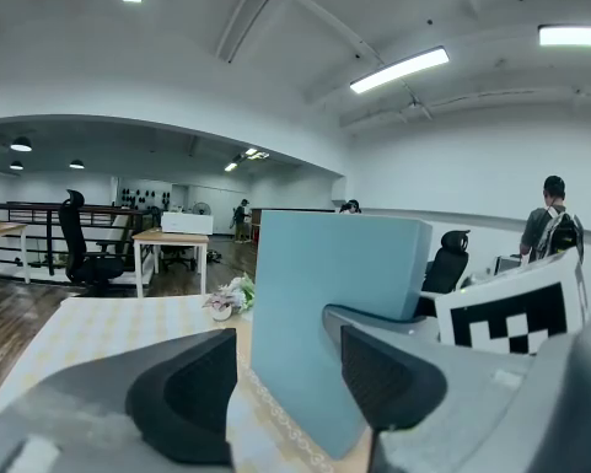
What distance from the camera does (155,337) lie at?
0.345 metres

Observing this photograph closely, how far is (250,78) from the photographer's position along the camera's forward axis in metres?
2.304

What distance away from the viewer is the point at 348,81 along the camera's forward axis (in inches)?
88.25

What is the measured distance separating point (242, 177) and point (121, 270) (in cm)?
482.7

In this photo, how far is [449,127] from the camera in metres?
2.162

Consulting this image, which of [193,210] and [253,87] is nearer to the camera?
[253,87]

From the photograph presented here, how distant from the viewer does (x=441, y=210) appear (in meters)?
2.380

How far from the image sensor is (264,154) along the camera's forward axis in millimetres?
4565

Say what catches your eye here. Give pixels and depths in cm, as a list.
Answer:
- block (301, 284): 21.2 cm

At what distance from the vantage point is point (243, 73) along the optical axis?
223.3 centimetres

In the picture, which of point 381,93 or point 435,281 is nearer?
point 435,281

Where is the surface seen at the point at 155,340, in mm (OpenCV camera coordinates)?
(-324, 245, 334)

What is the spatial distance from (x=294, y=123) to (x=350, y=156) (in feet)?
4.763

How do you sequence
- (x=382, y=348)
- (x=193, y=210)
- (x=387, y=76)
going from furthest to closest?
(x=193, y=210), (x=387, y=76), (x=382, y=348)

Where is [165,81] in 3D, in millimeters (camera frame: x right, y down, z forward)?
(-1683, -2038, 1683)

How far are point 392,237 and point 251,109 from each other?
3070 millimetres

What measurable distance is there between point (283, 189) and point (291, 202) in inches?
24.92

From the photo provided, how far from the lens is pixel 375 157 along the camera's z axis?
3231 millimetres
